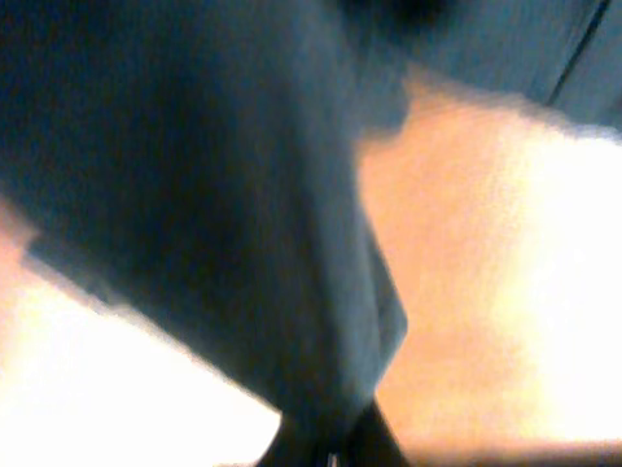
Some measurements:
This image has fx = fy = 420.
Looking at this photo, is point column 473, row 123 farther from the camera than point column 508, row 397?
nope
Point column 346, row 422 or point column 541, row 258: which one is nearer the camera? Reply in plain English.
Point column 346, row 422 is nearer.
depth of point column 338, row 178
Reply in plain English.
It's about 14.1 centimeters away.
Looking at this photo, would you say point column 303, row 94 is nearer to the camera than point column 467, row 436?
yep
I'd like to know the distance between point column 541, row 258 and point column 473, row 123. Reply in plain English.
About 6.5 centimeters apart.
